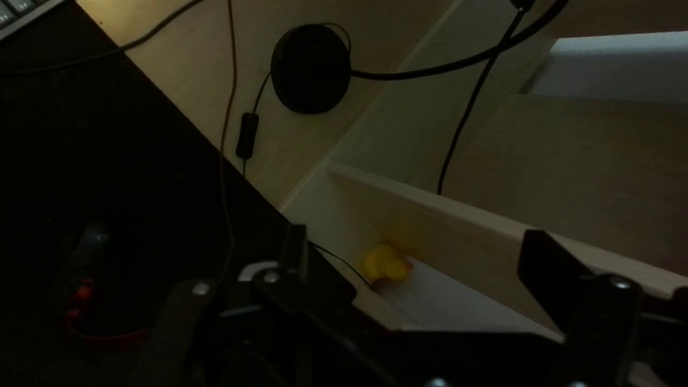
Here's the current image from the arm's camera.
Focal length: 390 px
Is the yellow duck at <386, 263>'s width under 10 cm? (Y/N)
Y
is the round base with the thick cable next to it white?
no, it's black
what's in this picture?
a dimly lit view past a black gripper of light wooden surfaces and compartments, with a small yellow object in one of them, a round black base, and several cables running across.
